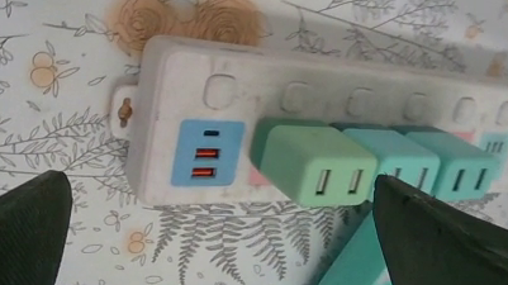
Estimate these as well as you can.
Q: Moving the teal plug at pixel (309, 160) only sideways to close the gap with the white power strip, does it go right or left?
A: left
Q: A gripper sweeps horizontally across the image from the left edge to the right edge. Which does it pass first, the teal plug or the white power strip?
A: the white power strip
